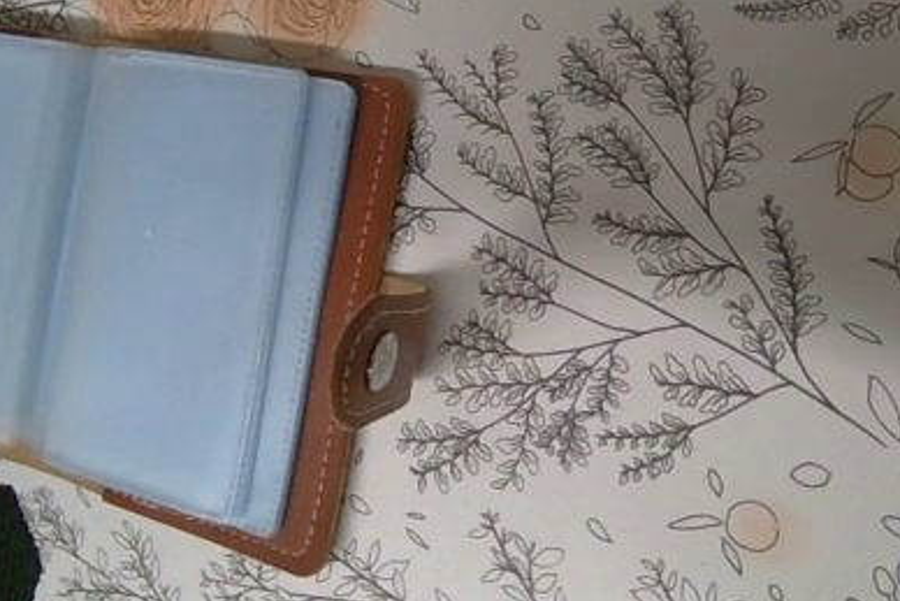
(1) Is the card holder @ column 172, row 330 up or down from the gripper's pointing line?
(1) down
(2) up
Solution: 1
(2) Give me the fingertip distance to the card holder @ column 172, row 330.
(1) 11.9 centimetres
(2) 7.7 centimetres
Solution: 1
